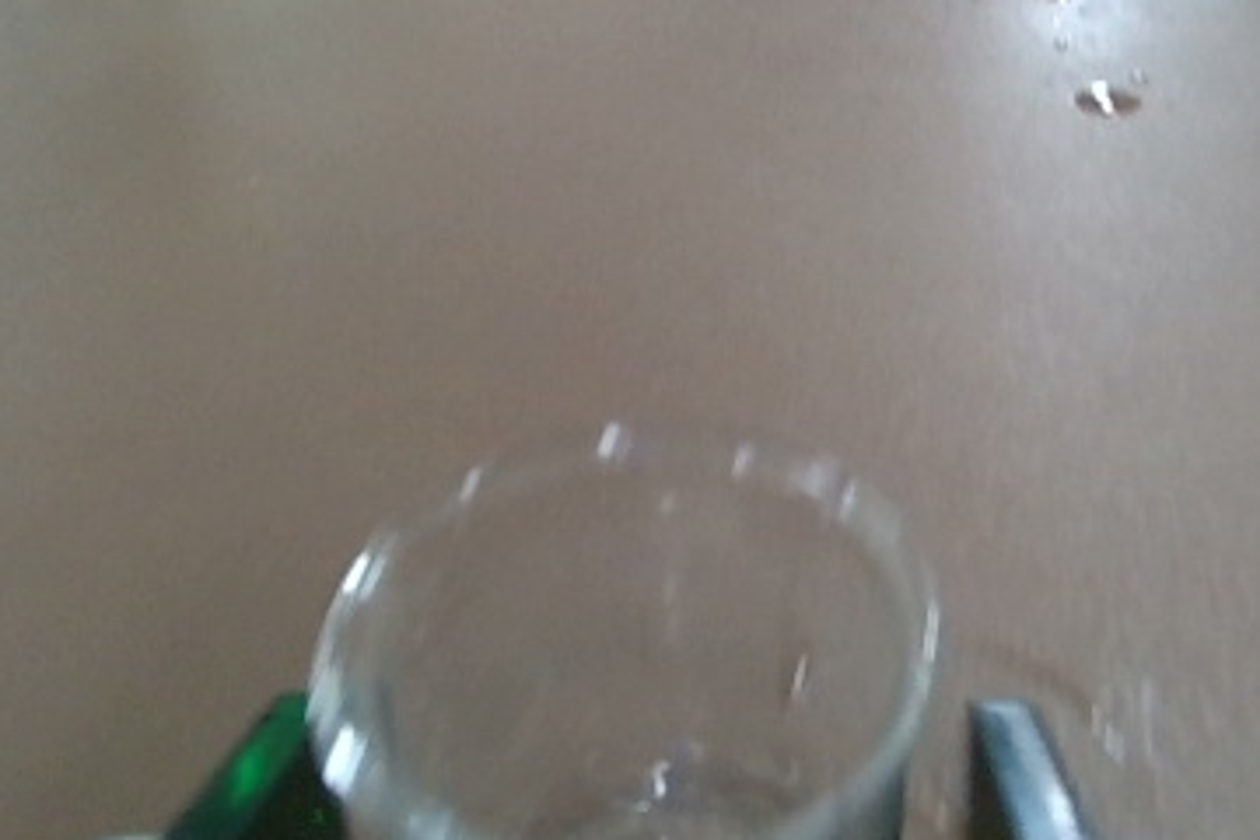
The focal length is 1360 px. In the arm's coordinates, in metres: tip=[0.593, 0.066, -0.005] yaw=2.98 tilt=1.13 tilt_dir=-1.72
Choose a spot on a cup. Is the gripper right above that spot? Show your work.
Cup: at (624, 680)
Going straight down, the gripper lands at: (664, 751)
Offset right in the picture ≈ -0.005 m
Offset up in the picture ≈ 0.009 m
Picture right, in the arm's axes = (cos(yaw), sin(yaw)) = (cos(2.98), sin(2.98)) = (-0.987, 0.161)
Picture up, in the arm's axes = (-sin(yaw), cos(yaw)) = (-0.161, -0.987)
Move = offset right × picture right + offset up × picture up = -0.005 × (-0.987, 0.161) + 0.009 × (-0.161, -0.987) = (0.003, -0.010) m
Goal = tip + move = (0.593, 0.066) + (0.003, -0.010) = (0.596, 0.056) m
Length of the move = √(0.003² + (-0.010)²) = 0.010 m
Lined up (within 0.02 m)? 0.010 < 0.02, so yes
